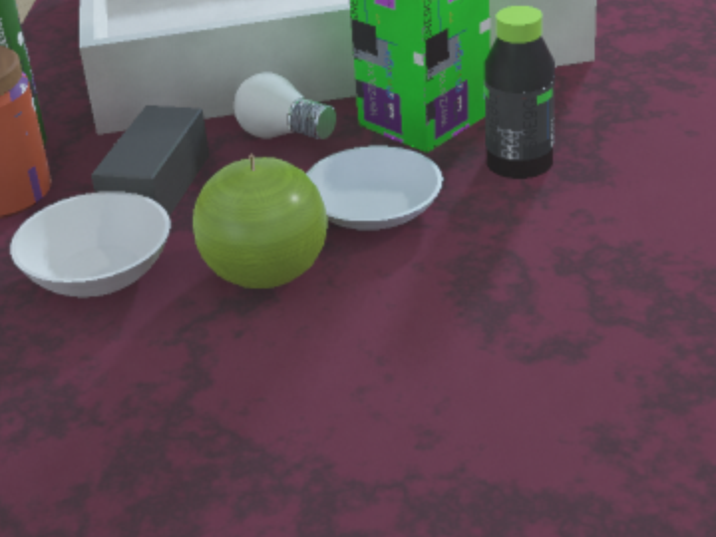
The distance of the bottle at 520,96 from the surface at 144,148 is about 259 millimetres.
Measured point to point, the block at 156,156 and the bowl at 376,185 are 153 millimetres apart.
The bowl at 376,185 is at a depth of 878 millimetres.
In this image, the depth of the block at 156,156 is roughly 857 millimetres.
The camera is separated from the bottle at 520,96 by 842 millimetres.
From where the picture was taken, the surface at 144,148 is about 867 millimetres away.
